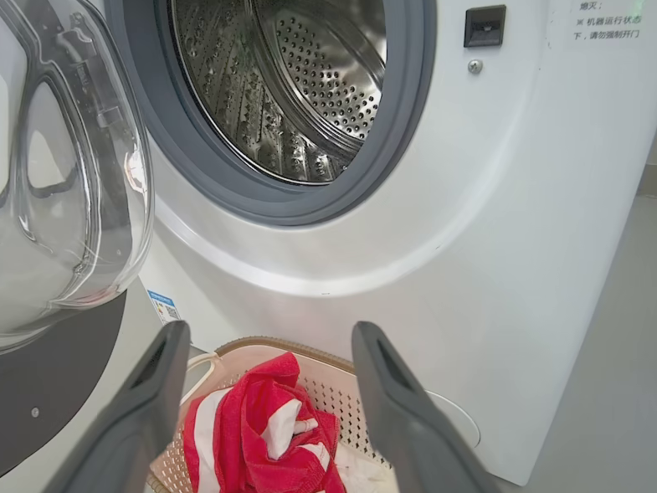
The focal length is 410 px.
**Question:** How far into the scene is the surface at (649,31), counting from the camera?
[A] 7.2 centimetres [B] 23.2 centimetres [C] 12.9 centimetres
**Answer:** B

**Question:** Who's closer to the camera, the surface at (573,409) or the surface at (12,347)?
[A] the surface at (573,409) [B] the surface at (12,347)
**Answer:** B

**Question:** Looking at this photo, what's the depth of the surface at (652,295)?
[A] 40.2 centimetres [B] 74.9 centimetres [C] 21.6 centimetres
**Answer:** B

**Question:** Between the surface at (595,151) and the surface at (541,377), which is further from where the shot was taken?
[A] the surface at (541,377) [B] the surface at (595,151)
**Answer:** A

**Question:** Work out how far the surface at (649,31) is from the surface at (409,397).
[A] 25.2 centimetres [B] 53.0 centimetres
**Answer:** A

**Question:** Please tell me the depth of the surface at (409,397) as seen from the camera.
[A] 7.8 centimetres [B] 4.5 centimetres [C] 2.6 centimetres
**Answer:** A

